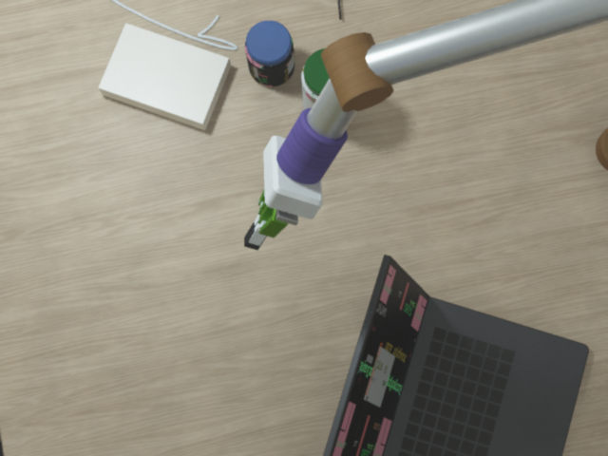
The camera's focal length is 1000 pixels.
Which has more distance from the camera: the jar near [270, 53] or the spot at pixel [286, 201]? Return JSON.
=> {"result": "jar near [270, 53]"}
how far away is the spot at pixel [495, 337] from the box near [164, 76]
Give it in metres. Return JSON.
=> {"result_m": 0.58}
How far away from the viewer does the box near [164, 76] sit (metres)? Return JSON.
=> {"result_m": 1.42}
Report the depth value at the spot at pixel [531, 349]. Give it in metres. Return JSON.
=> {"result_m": 1.35}
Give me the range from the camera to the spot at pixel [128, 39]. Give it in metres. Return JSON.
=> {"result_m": 1.43}
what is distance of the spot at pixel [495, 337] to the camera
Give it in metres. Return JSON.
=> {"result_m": 1.35}
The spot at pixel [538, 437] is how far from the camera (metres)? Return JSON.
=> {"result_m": 1.32}
